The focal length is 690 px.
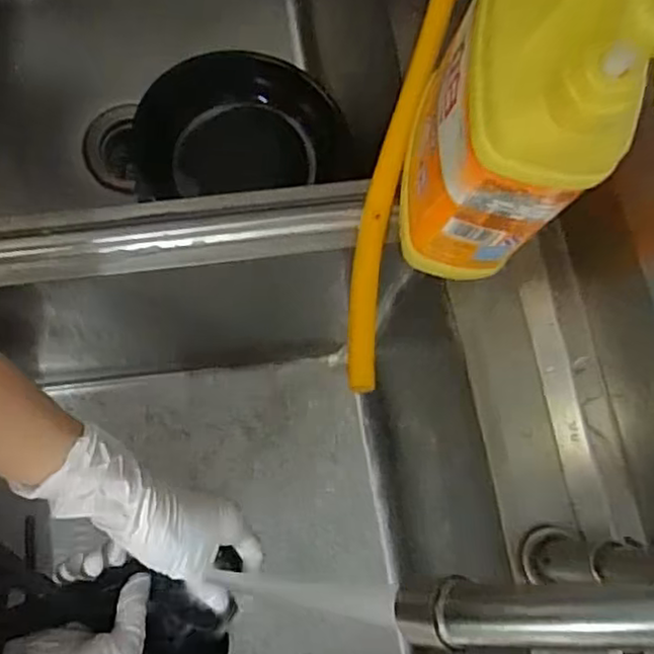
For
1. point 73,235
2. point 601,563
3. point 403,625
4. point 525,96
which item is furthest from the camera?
point 403,625

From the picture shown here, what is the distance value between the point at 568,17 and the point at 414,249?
16.5 cm

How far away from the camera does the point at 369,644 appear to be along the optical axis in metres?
0.675

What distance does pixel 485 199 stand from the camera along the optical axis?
37.2cm

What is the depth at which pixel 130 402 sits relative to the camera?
70.8 cm

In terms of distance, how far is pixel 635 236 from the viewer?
51.5cm

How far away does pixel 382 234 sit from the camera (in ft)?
1.584

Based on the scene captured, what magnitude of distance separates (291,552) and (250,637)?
0.093 meters

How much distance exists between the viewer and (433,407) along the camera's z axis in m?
0.696

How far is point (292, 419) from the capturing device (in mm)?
721

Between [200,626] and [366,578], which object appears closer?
[200,626]

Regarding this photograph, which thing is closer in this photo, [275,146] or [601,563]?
[601,563]

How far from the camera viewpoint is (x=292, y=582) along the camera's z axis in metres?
0.695

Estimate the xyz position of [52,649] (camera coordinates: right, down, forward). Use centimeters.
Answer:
(-17.4, 20.4, 40.8)

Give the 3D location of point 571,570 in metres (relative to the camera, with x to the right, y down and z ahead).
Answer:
(0.140, 0.142, 0.415)

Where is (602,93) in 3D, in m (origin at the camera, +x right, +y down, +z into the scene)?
(0.107, -0.091, 0.292)

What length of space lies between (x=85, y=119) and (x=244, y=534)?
1.967ft

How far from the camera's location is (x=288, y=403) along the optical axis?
72.0 cm

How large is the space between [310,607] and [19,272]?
1.460ft

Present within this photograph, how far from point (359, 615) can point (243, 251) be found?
40.7 cm

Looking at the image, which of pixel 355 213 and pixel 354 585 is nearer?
pixel 355 213

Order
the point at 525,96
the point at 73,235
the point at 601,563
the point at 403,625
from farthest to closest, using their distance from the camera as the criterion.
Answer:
the point at 403,625 > the point at 73,235 > the point at 601,563 > the point at 525,96

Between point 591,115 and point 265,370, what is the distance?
0.477m
